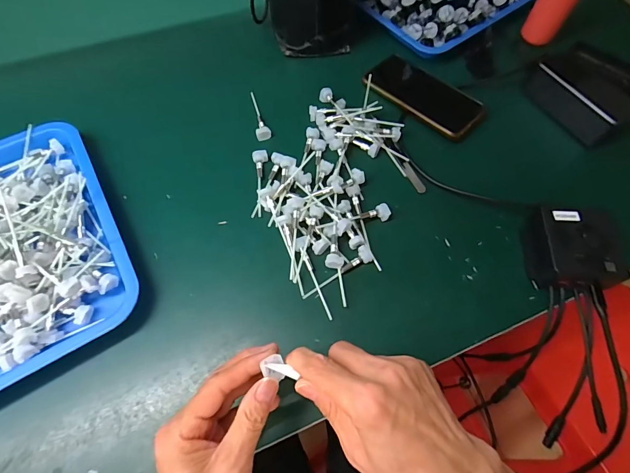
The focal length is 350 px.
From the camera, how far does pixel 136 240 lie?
40.2cm

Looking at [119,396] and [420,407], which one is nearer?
[420,407]

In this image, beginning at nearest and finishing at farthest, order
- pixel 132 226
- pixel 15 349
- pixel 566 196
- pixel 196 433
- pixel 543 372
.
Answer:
pixel 196 433, pixel 15 349, pixel 132 226, pixel 566 196, pixel 543 372

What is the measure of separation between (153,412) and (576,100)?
1.950 feet

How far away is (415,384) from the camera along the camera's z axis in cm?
23.2

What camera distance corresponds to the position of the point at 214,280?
0.383 m

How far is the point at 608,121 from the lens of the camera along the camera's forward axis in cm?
41.7

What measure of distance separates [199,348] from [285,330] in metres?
0.084

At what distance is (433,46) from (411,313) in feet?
1.325

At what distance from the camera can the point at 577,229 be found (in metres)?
0.355

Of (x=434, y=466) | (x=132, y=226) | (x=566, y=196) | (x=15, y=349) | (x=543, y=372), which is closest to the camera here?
(x=434, y=466)

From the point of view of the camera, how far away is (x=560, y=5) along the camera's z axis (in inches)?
19.16

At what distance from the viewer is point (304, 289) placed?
37.8 centimetres

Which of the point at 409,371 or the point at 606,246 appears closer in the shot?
the point at 409,371

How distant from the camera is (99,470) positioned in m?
0.317

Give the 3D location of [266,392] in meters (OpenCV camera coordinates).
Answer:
(-0.034, 0.108, 0.256)

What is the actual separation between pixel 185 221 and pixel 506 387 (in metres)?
0.414

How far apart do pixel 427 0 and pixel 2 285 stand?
2.078 ft

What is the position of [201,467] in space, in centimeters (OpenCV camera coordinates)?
(-7.0, 14.3, 23.2)

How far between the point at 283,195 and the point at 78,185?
0.756 ft

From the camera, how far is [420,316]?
37.0cm

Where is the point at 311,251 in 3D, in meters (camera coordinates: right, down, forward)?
(-0.004, 0.015, 0.391)
